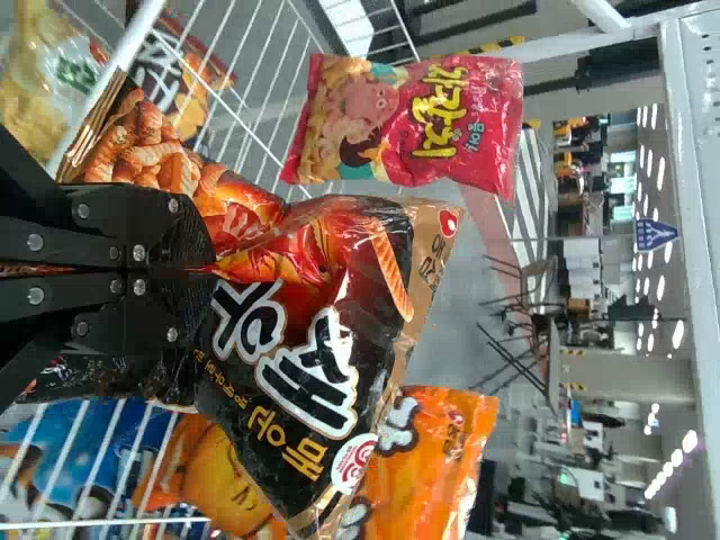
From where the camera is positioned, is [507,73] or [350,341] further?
[507,73]

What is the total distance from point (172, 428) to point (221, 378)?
208 millimetres

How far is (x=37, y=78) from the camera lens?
442 millimetres

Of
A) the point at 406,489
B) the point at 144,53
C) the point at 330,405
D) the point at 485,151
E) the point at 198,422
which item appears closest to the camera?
the point at 330,405

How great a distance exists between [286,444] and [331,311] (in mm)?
50

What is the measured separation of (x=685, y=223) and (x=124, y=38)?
42.6cm

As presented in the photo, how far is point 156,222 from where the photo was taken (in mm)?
143

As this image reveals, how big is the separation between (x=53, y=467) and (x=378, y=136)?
0.41 metres

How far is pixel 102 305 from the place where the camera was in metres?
0.12

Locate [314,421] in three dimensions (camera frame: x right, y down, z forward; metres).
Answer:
(-0.018, 0.055, 0.157)

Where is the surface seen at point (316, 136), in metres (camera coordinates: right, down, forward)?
(-0.049, -0.134, 0.452)

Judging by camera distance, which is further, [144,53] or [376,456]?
[144,53]

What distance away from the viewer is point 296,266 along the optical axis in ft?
0.55

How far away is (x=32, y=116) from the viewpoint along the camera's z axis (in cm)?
43.6

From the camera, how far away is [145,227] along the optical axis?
137 mm

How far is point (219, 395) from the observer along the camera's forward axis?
0.17 metres

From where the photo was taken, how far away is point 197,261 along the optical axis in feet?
0.54

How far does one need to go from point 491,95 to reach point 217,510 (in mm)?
426

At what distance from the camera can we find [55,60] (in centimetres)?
45.7

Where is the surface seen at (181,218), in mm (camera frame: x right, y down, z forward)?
(-64, -17, 155)

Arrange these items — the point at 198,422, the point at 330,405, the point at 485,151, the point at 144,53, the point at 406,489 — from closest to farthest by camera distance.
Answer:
the point at 330,405
the point at 406,489
the point at 198,422
the point at 485,151
the point at 144,53

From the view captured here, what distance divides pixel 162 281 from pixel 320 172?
314 millimetres

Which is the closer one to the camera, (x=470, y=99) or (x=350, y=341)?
(x=350, y=341)
